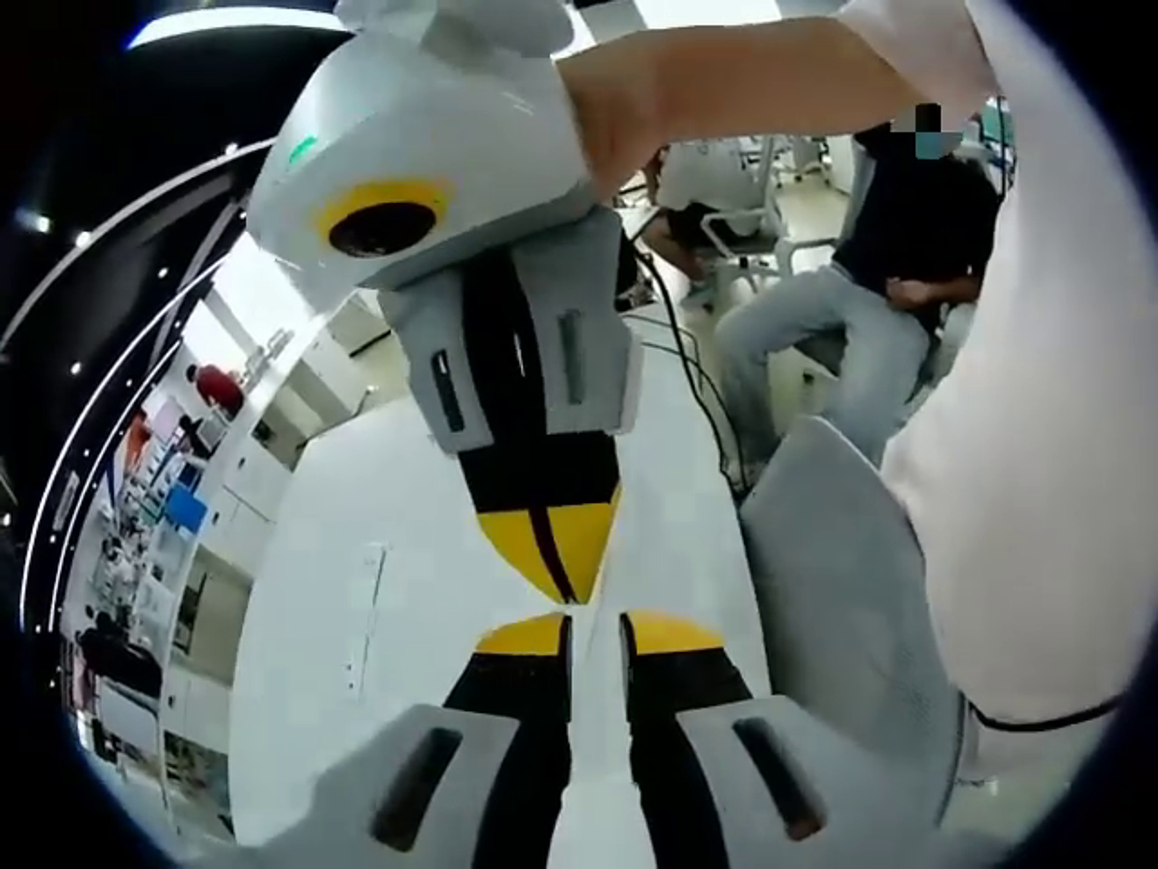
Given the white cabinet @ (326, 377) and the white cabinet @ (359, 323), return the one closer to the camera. white cabinet @ (326, 377)
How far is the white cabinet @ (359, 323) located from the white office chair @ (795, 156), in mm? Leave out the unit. 4811
